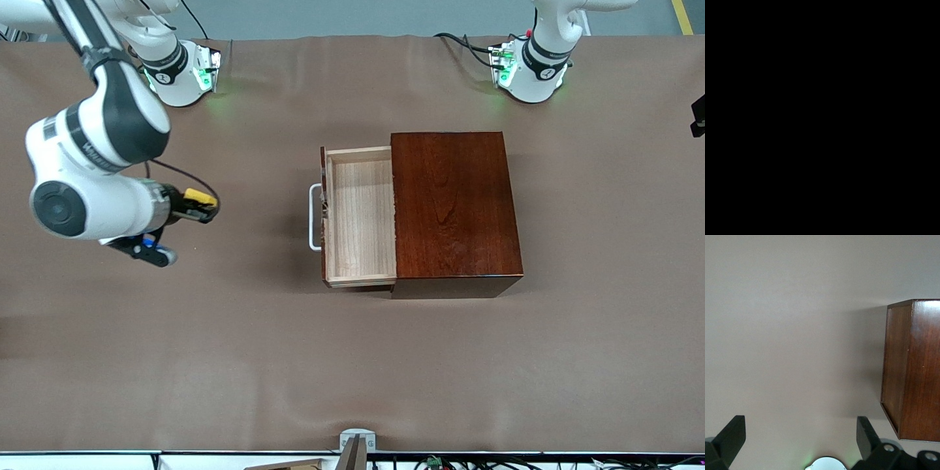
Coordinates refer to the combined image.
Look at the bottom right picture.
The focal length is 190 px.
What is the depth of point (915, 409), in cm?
45.6
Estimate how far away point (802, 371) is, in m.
0.698
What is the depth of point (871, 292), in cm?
61.8
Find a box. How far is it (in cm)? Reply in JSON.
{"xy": [928, 372], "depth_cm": 43.7}
